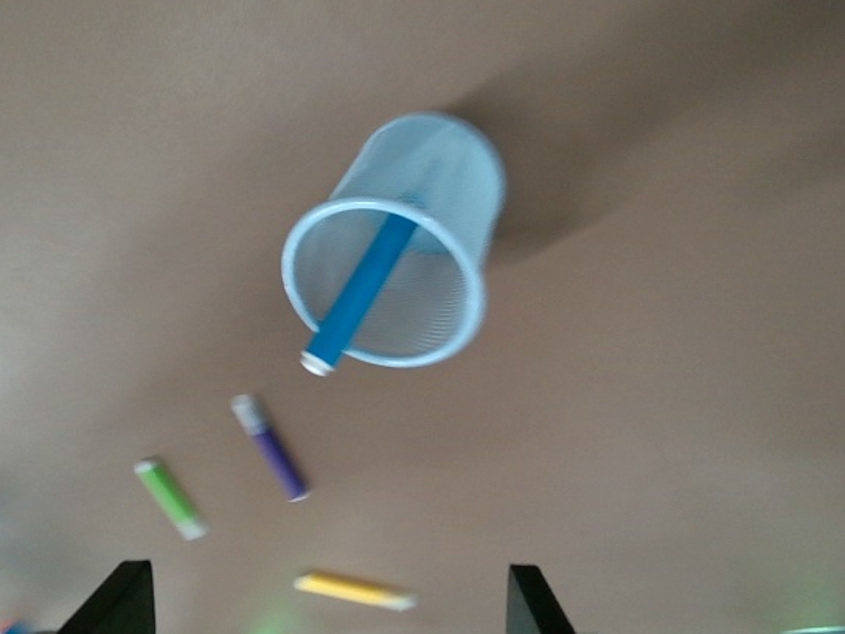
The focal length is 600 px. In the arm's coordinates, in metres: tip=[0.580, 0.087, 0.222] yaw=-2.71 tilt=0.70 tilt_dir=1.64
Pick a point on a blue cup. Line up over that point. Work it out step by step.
Blue cup: at (396, 246)
Where the gripper would land: (473, 189)
Offset right in the image ≈ -0.026 m
Offset up in the image ≈ -0.002 m
Image right, in the arm's axes = (cos(yaw), sin(yaw)) = (cos(-2.71), sin(-2.71)) = (-0.908, -0.418)
Image up, in the arm's axes = (-sin(yaw), cos(yaw)) = (0.418, -0.908)
Move = offset right × image right + offset up × image up = -0.026 × (-0.908, -0.418) + (-0.002) × (0.418, -0.908) = (0.023, 0.013) m
New position = tip + move = (0.580, 0.087) + (0.023, 0.013) = (0.603, 0.100) m
Distance to move = √(0.023² + 0.013²) = 0.026 m
Lined up before moving (within 0.02 m)? 0.026 ≥ 0.02, so no
